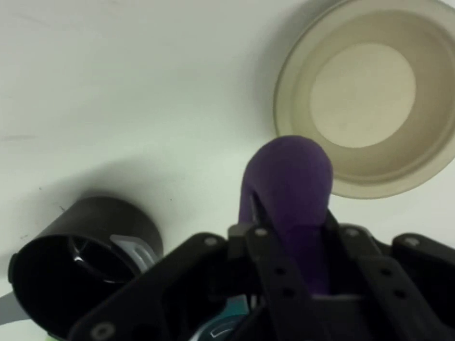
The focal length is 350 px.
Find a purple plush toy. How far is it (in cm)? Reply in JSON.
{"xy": [285, 176], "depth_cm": 15.3}
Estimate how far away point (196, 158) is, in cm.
33.2
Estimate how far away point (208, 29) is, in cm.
28.9
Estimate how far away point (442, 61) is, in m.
0.27
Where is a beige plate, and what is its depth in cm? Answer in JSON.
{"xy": [362, 95], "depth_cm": 30.0}
